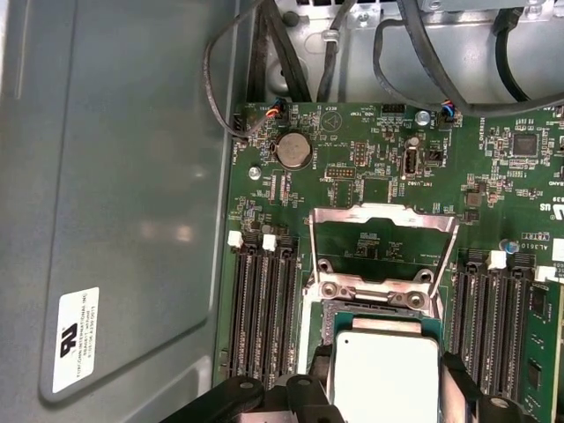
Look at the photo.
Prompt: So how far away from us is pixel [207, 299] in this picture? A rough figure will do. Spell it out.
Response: Two hundred two millimetres

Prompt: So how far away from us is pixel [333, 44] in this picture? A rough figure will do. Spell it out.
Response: Two hundred fourteen millimetres

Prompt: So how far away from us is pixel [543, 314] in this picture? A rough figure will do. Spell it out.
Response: One hundred fifty-eight millimetres

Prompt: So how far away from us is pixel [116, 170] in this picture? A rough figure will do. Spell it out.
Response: One hundred twenty-six millimetres

